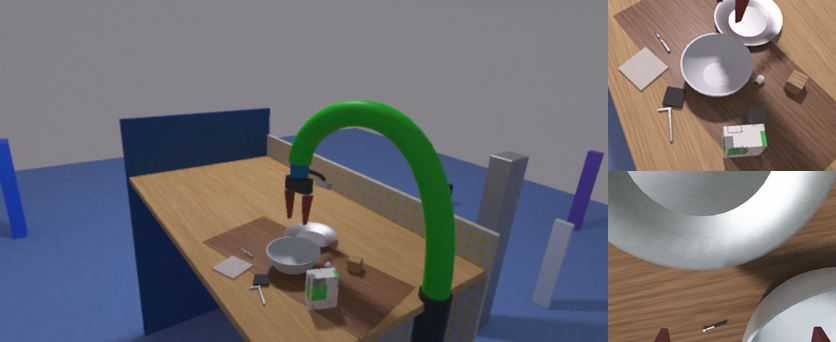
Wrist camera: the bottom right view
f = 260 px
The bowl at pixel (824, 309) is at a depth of 26.8 centimeters.
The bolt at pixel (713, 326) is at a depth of 27.0 centimeters.
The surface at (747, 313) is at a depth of 26.8 centimeters.
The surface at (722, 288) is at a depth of 24.7 centimeters.
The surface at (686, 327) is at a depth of 27.4 centimeters.
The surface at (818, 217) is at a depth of 21.0 centimeters.
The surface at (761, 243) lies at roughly 20.0 centimeters from the camera.
